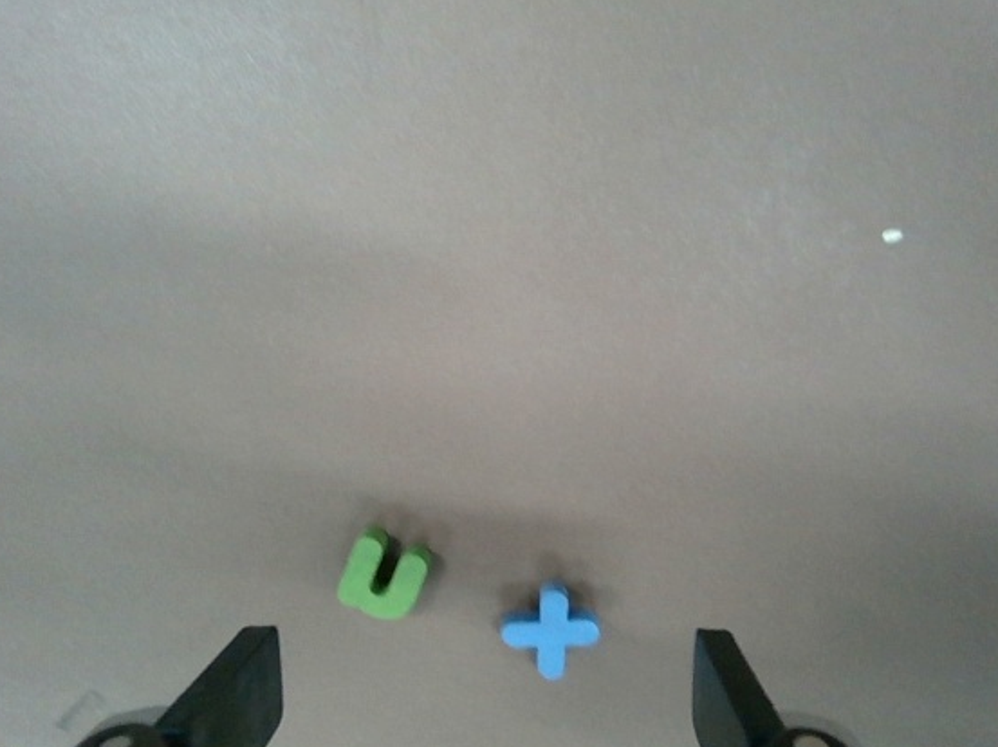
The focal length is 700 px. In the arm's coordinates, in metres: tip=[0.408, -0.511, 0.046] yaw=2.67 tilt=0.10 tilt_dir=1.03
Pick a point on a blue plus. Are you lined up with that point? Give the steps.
Blue plus: pixel (558, 627)
Going straight down, the gripper lands at: (499, 569)
Error right in the image ≈ 0.018 m
Error up in the image ≈ -0.016 m
Image right, in the arm's axes = (cos(yaw), sin(yaw)) = (cos(2.67), sin(2.67)) = (-0.891, 0.454)
Image up, in the arm's axes = (-sin(yaw), cos(yaw)) = (-0.454, -0.891)
Move = error right × image right + error up × image up = 0.018 × (-0.891, 0.454) + (-0.016) × (-0.454, -0.891) = (-0.009, 0.022) m
Goal = tip + move = (0.408, -0.511) + (-0.009, 0.022) = (0.399, -0.489) m
Distance to move = √((-0.009)² + 0.022²) = 0.024 m
Lined up (within 0.02 m)? 0.024 ≥ 0.02, so no
